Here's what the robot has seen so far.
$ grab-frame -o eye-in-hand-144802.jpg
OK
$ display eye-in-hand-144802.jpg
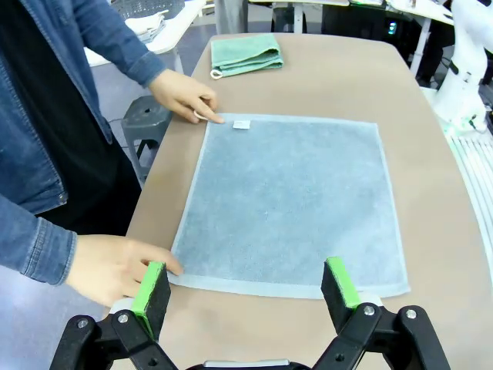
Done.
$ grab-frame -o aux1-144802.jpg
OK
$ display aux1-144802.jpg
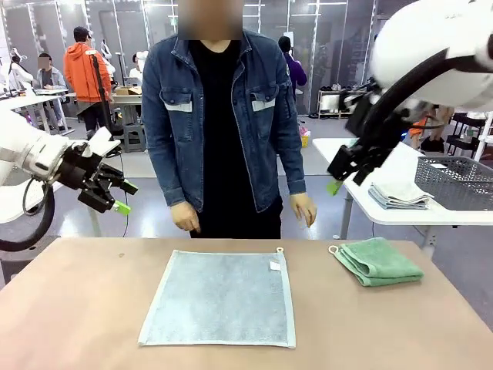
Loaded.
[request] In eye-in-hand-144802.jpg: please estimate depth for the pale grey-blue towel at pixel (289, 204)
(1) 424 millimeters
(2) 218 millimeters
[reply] (1) 424 millimeters
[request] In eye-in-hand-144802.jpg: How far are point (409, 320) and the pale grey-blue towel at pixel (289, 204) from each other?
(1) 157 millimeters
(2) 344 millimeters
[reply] (2) 344 millimeters
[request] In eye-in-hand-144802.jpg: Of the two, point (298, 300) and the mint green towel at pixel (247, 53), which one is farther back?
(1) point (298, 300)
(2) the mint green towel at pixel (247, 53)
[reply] (2) the mint green towel at pixel (247, 53)
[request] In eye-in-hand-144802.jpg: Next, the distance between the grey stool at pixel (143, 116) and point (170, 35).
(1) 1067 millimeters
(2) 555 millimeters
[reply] (2) 555 millimeters
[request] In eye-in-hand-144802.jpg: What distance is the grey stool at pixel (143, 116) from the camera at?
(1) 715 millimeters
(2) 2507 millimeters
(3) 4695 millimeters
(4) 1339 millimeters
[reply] (4) 1339 millimeters
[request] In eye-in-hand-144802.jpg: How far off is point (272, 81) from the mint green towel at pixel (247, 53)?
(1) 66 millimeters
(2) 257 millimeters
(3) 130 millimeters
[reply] (3) 130 millimeters
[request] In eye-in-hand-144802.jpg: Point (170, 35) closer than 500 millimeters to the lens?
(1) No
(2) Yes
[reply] (1) No
